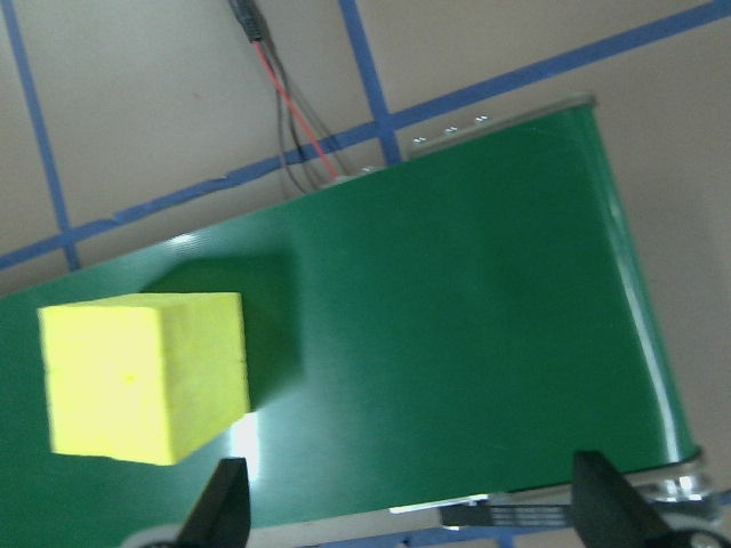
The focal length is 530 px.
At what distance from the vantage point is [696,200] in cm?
27.0

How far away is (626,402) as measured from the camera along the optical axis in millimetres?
217

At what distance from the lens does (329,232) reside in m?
0.248

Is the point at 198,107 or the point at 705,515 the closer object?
the point at 705,515

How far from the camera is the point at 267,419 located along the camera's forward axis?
260 mm

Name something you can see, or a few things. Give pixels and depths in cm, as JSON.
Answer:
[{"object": "yellow block", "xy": [143, 375], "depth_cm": 21.0}]

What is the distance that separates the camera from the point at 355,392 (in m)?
0.248

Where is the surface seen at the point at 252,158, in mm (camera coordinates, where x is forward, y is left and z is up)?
(333, 74, 73)

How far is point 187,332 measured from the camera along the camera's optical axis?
224mm

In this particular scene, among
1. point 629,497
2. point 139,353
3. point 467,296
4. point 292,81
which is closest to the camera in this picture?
point 629,497

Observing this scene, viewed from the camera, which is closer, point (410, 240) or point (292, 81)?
point (410, 240)

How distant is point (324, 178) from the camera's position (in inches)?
12.64

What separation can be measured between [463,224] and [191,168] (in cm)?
19.9

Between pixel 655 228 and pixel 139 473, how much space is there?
0.981 feet

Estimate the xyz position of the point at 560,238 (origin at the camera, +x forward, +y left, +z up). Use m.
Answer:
(0.222, -0.080, 0.015)

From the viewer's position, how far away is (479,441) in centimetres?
23.2

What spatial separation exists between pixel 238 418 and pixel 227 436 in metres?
0.020

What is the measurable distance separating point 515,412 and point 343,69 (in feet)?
0.713
